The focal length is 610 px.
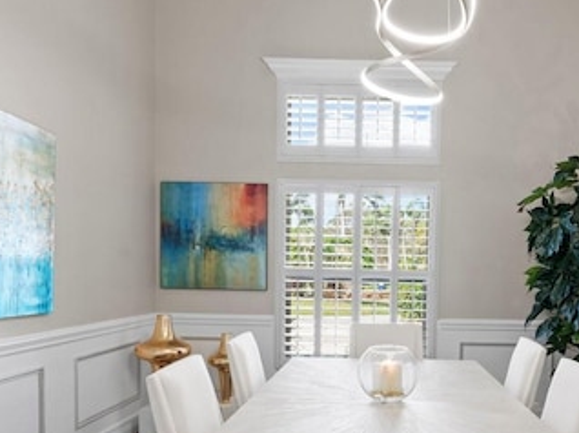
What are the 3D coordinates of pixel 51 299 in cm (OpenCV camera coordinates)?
(-123, 45, 341)

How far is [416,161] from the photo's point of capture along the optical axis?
464cm

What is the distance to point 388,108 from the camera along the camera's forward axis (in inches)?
186

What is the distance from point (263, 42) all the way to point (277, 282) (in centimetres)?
181

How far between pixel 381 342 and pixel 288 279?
1401 millimetres

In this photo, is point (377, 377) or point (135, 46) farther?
point (135, 46)

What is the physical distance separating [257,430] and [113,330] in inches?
100

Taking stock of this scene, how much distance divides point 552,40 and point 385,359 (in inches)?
137

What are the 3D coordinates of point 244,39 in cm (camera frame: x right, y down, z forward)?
(-30, -131, 489)

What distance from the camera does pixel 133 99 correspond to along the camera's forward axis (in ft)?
15.1

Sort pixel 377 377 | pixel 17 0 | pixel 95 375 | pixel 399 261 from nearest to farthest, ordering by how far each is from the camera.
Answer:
pixel 377 377, pixel 17 0, pixel 95 375, pixel 399 261

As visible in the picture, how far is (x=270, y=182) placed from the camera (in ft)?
15.7

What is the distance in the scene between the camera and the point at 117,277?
4.25 metres

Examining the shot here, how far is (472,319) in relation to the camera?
448cm

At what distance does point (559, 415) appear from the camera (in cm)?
195

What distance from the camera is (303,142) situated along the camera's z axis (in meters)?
4.80

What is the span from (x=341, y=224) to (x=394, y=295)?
2.22ft

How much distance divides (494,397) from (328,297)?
2593mm

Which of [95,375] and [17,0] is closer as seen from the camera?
[17,0]

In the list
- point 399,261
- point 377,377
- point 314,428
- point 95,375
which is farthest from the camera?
point 399,261

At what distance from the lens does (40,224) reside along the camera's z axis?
333cm

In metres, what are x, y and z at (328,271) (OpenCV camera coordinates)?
(0.31, 0.43, 4.70)

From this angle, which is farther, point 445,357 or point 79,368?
point 445,357
